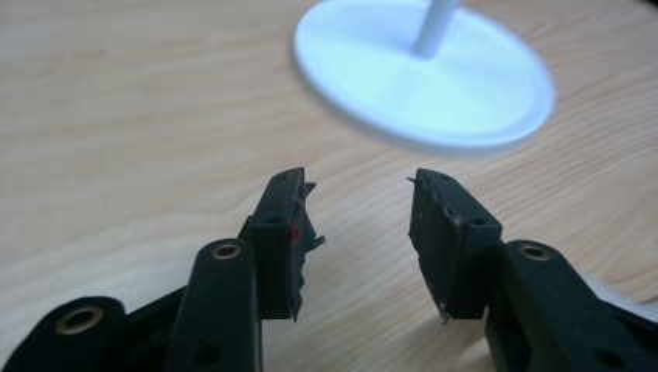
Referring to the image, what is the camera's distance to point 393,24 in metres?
0.295

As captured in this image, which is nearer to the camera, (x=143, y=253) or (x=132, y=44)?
(x=143, y=253)

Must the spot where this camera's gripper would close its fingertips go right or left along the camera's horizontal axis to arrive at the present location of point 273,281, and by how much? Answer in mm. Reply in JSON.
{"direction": "left", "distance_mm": 23}

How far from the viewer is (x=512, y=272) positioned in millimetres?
66

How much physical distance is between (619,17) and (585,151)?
26.4cm

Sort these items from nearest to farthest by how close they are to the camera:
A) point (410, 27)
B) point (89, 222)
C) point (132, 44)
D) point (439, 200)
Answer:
point (439, 200) → point (89, 222) → point (132, 44) → point (410, 27)

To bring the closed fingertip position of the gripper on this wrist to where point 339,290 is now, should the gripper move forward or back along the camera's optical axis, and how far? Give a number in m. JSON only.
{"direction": "forward", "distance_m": 0.055}

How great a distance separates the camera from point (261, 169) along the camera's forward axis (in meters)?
0.205

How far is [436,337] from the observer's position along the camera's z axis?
160 millimetres

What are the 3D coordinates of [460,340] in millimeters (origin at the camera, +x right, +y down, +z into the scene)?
(64, 74, 160)

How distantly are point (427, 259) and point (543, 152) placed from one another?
199mm

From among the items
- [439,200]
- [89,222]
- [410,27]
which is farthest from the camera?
[410,27]

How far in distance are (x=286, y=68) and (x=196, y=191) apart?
125 millimetres

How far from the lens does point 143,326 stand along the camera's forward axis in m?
0.064

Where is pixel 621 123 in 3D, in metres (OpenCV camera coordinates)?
(0.238, -0.051, 0.270)

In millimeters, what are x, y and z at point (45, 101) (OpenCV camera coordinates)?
(-182, -54, 215)

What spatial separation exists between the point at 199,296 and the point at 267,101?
0.643 feet

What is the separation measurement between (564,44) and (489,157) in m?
0.206

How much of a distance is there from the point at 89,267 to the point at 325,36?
0.739ft

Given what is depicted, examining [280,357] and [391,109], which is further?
[391,109]

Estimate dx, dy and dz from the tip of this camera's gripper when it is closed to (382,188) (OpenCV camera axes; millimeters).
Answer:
(23, -5, 95)

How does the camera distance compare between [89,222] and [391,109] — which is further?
[391,109]

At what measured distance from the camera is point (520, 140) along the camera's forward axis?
9.62 inches

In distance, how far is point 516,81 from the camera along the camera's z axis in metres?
0.270

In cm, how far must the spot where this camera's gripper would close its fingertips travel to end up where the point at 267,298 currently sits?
4.5

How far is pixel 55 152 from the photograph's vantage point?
0.635 feet

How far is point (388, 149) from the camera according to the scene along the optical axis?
226mm
